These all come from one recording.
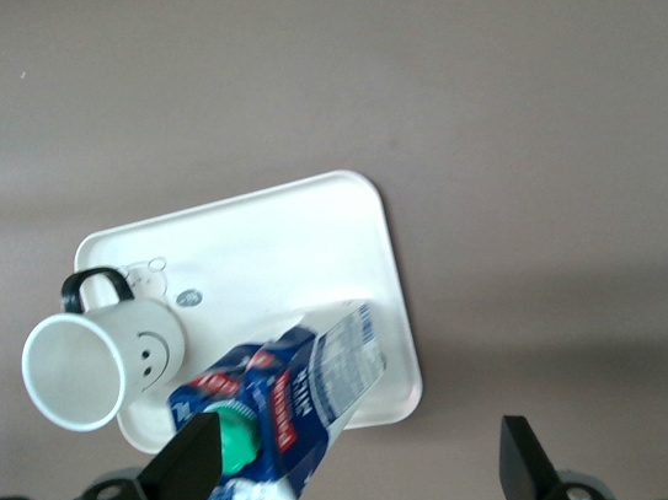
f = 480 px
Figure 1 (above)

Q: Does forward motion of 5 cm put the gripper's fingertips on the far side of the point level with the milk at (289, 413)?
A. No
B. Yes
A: A
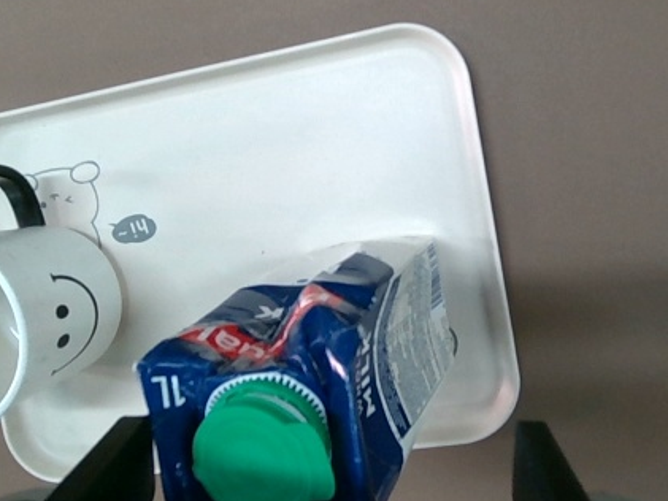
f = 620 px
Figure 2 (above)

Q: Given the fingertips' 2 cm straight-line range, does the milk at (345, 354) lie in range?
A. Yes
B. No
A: B
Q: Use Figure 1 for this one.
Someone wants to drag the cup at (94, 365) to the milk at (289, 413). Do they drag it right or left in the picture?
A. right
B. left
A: A
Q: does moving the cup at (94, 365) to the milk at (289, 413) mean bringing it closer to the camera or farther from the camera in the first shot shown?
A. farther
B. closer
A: B
